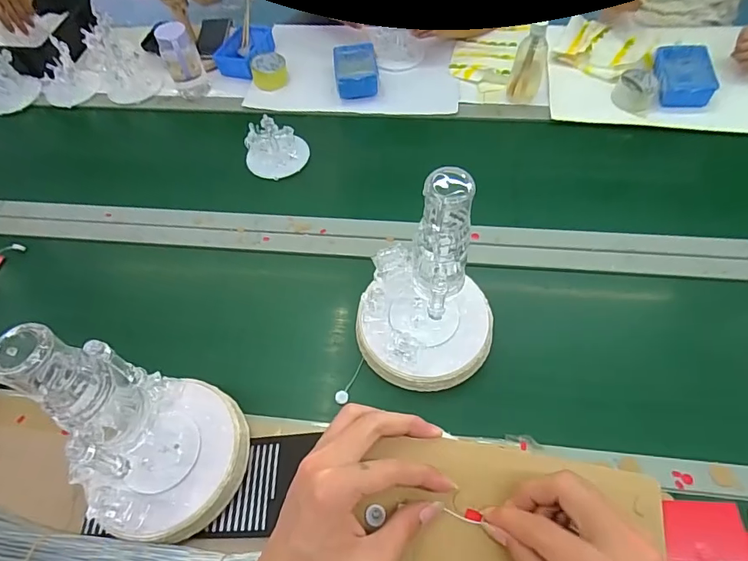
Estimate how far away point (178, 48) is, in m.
0.969
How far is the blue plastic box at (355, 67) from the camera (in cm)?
105.7
